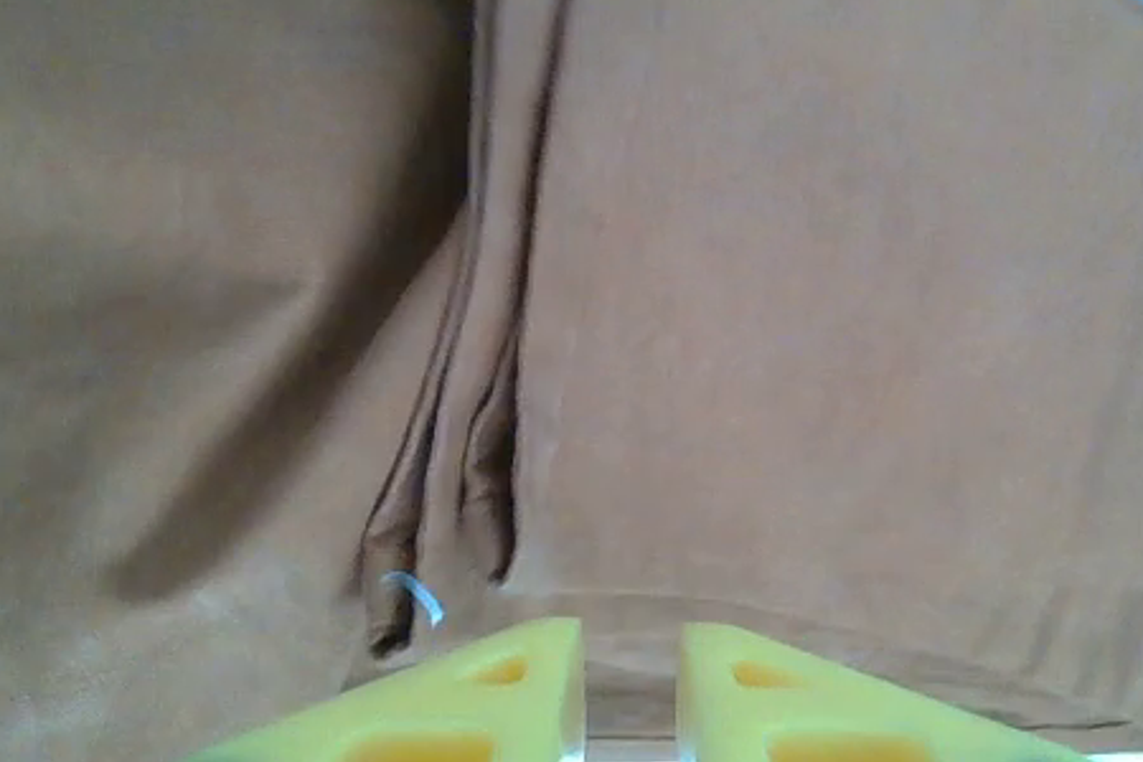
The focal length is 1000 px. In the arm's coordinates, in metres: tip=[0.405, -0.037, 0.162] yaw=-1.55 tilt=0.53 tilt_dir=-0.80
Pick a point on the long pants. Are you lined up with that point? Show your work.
Long pants: pixel (844, 321)
Spot straight below the gripper: (373, 391)
Offset right in the picture ~ 0.124 m
Offset up in the picture ~ 0.012 m
Picture right, in the arm's axes = (cos(yaw), sin(yaw)) = (cos(-1.55), sin(-1.55)) = (0.021, -1.000)
Picture up, in the arm's axes = (-sin(yaw), cos(yaw)) = (1.000, 0.021)
Move = offset right * picture right + offset up * picture up = 0.124 * (0.021, -1.000) + 0.012 * (1.000, 0.021) = (0.015, -0.124) m
New position = tip + move = (0.405, -0.037) + (0.015, -0.124) = (0.420, -0.161) m
Distance to move = sqrt(0.015**2 + (-0.124)**2) = 0.125 m
Lined up (within 0.02 m)? 0.125 >= 0.02, so no
